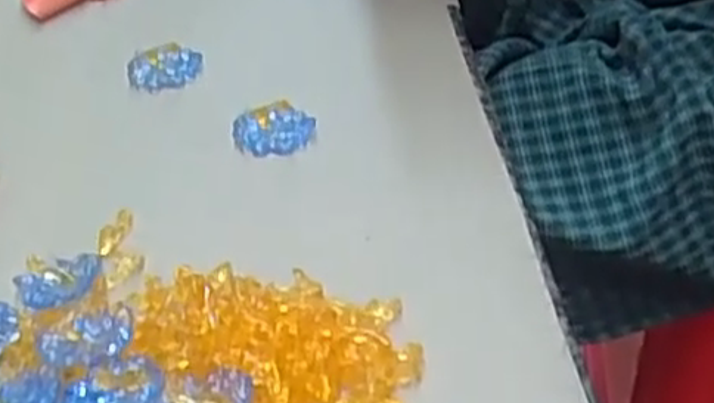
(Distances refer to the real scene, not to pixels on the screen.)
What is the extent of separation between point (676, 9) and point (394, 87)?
0.584 feet

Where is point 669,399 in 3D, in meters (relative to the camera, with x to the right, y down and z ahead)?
(0.237, 0.150, 0.820)

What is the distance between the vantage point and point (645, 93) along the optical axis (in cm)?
59.6

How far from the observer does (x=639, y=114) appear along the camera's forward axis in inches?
23.60

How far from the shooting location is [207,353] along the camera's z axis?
381mm

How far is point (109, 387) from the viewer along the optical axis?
36.6 cm

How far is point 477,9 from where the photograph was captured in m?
0.74

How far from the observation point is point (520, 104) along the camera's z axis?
24.28 inches

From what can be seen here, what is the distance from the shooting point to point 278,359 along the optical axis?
0.38 meters

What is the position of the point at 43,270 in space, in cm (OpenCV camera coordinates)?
(-13.0, 2.9, 41.9)

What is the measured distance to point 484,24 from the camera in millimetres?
745

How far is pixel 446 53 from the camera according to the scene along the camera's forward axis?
0.62 m

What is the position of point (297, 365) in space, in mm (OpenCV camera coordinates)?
(-22, 59, 376)
